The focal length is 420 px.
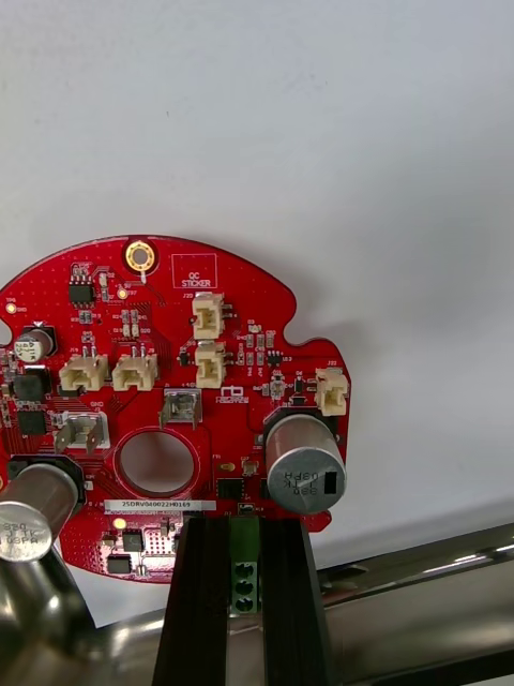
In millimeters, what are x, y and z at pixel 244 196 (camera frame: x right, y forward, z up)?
(-1, 101, 33)

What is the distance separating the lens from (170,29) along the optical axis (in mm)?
89

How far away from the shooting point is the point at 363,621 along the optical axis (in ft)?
0.416

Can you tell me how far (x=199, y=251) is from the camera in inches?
3.59

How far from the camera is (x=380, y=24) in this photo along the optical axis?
91 mm

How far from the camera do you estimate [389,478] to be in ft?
0.420

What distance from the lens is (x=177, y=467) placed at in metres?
0.108

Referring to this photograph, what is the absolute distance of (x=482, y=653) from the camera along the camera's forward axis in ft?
0.397

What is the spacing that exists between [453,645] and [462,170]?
0.438 feet

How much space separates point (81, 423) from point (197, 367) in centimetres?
3.2

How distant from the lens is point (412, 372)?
0.385 ft

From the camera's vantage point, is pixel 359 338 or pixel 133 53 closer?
pixel 133 53

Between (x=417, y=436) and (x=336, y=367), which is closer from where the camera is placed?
(x=336, y=367)

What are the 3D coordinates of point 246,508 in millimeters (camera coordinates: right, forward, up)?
(0, 110, -46)

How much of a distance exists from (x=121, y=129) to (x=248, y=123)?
2.9cm

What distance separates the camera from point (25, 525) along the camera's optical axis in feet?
0.293

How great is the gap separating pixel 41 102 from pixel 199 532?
0.103m

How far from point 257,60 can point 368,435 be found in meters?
0.101

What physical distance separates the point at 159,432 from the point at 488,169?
0.103m

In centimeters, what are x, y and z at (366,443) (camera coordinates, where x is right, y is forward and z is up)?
(3.5, 12.4, -3.3)

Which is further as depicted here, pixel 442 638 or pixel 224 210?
pixel 442 638
